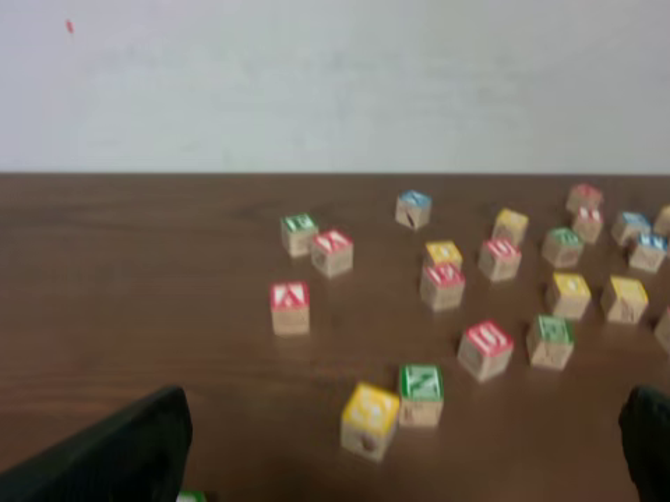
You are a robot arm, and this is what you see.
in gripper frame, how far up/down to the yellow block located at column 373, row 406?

It's 15.0 cm down in the gripper's frame.

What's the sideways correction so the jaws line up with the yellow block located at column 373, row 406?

Maybe 1.9 cm left.

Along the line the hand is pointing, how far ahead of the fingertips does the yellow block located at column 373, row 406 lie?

Estimated 15.1 cm.

